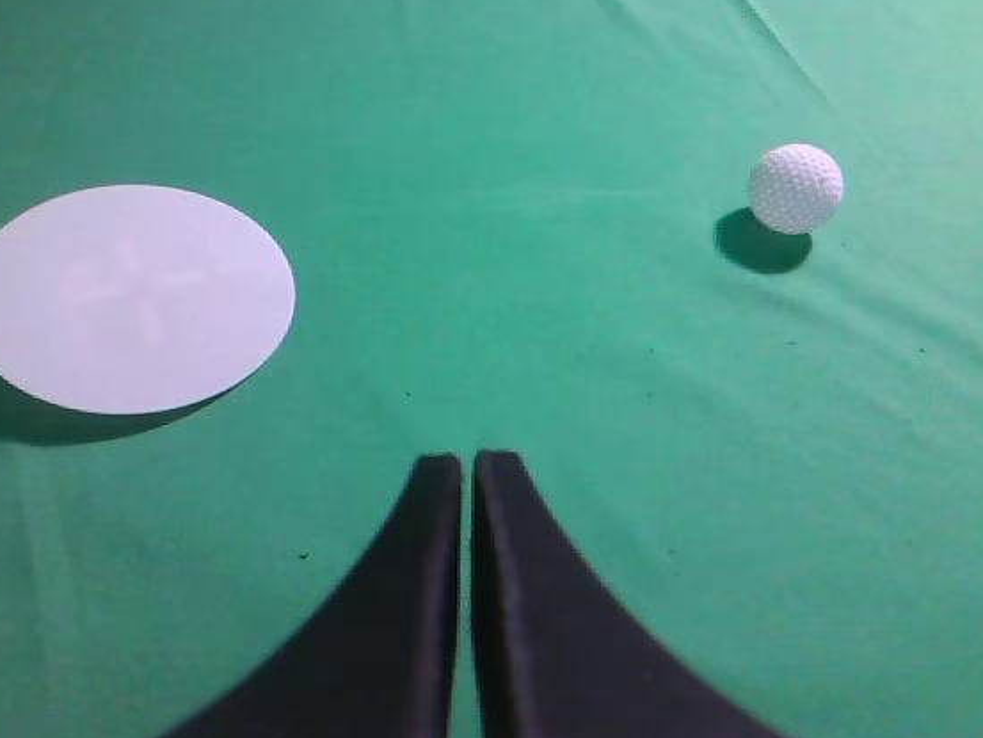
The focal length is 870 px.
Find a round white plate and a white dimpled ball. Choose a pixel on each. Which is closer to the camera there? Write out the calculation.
Round white plate: pixel (130, 297), depth ≈ 33.6 cm
White dimpled ball: pixel (795, 182), depth ≈ 37.9 cm
Comparison: 33.6 < 37.9
Closer to the camera: round white plate
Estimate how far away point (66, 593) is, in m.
0.26
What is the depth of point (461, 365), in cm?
33.6
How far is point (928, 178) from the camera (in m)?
0.44
